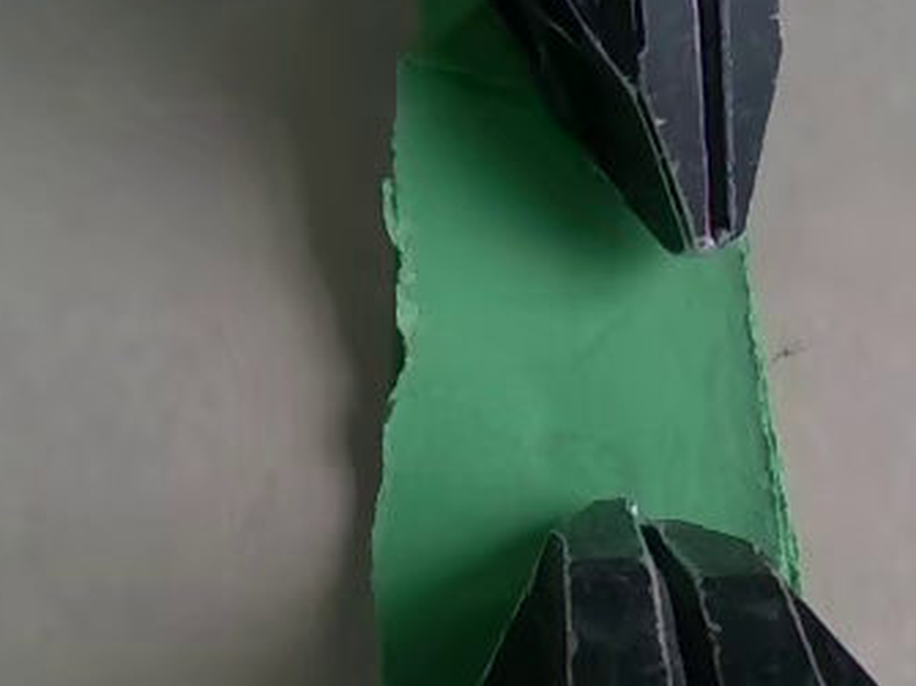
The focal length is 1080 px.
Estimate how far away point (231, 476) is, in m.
0.108
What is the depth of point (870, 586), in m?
0.110
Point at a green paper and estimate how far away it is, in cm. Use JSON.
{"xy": [581, 367], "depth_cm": 11.5}
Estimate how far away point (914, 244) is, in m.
0.125
